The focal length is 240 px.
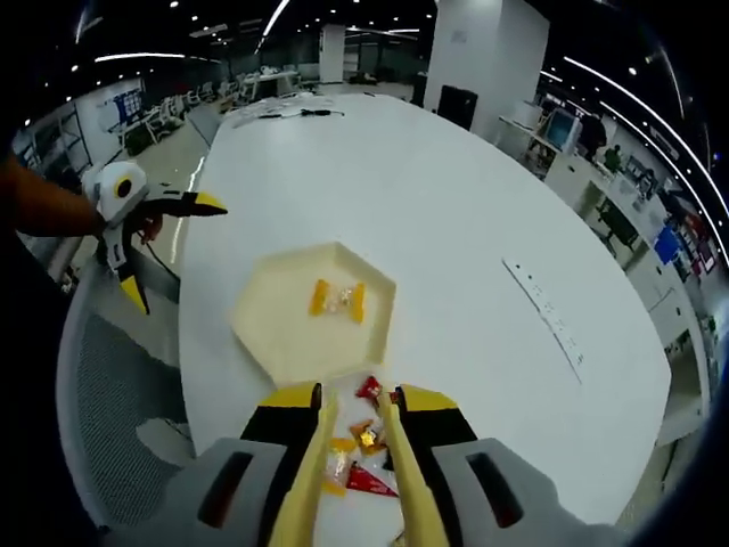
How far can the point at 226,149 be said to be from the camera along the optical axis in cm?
68.0

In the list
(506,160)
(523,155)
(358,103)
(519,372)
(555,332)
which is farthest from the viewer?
(523,155)

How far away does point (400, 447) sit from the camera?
2.49 inches

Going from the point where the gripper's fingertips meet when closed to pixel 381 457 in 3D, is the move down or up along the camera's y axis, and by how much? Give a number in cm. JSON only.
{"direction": "down", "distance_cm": 13.9}

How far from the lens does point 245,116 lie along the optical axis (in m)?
0.929

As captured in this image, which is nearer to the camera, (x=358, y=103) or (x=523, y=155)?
(x=358, y=103)

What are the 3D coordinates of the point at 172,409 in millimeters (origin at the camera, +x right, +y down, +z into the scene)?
(-257, 179, 219)

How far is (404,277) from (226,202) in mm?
432

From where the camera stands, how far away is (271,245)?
40.0 cm

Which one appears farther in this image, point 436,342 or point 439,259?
point 439,259

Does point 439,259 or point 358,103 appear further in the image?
point 358,103

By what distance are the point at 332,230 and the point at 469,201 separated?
1.172 feet

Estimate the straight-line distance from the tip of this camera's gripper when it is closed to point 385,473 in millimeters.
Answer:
169

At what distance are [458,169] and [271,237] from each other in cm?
58.2

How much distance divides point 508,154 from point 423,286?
2859 mm

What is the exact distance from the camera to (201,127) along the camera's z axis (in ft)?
2.337

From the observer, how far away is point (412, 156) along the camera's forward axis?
2.171 ft

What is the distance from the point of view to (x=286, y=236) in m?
0.413

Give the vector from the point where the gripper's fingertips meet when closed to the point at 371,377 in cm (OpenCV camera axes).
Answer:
(0.3, 6.2, 14.4)

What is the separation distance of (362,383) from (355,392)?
0.014 m

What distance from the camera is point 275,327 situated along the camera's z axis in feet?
0.996

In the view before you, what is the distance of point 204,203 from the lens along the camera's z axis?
0.838 feet

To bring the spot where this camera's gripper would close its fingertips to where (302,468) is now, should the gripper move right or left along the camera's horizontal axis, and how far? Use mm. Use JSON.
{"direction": "left", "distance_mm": 27}

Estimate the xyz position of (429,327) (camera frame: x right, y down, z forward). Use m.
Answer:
(0.098, 0.067, 0.323)

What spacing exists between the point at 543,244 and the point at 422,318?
16.45 inches

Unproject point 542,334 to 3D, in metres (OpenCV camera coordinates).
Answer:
(0.313, 0.094, 0.318)

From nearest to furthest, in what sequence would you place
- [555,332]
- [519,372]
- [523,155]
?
[519,372], [555,332], [523,155]
